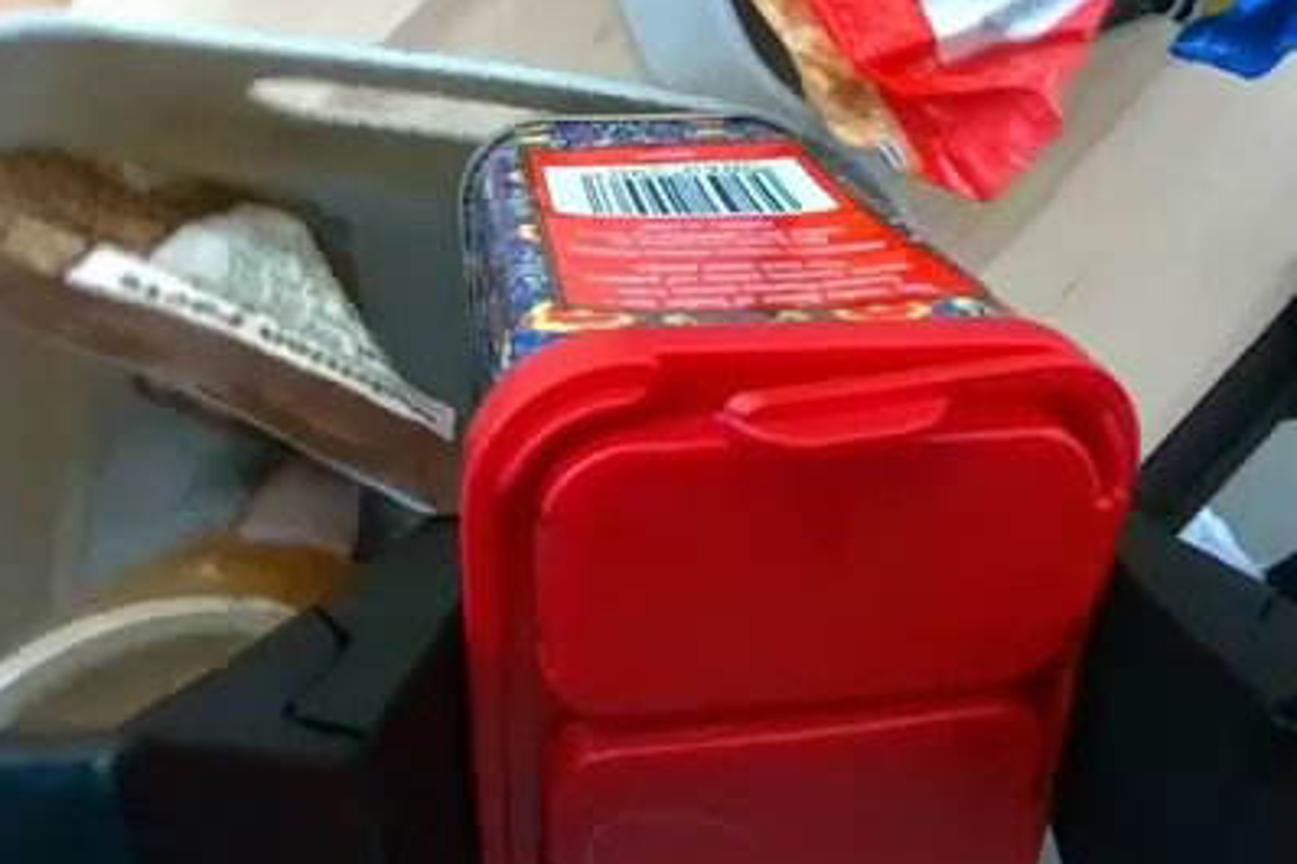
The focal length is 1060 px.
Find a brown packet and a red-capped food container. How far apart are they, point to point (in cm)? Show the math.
Brown packet: at (135, 262), depth ≈ 10.5 cm
Red-capped food container: at (800, 464), depth ≈ 6.6 cm
Offset in the image plane ≈ 6.3 cm
Depth offset = 10.5 - 6.6 = 3.9 cm
Straight-line distance = √(offset in the image plane² + depth offset²) = √(6.3² + 3.9²) = 7.4 cm
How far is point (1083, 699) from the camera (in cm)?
8.2
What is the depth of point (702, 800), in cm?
7.4
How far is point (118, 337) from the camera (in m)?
0.105
